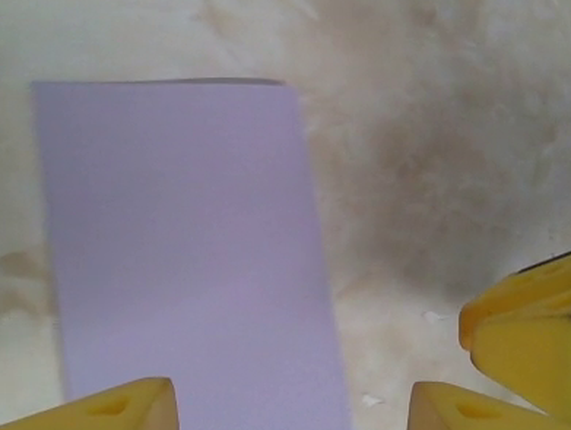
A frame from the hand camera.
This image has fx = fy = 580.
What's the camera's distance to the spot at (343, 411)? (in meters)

About 0.223 meters

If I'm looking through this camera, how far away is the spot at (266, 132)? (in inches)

About 8.8 inches

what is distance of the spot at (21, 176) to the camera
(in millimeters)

About 167 millimeters

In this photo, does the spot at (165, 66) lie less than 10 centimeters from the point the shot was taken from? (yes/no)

No

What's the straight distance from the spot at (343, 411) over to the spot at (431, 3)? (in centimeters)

About 21.0 centimeters

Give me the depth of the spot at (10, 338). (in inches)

About 6.3 inches

